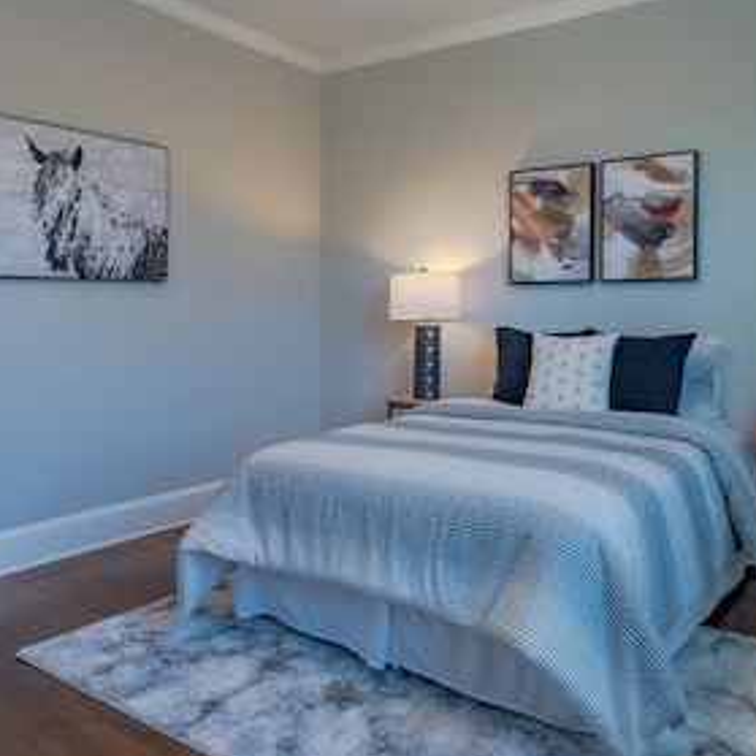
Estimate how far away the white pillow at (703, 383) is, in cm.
335.9
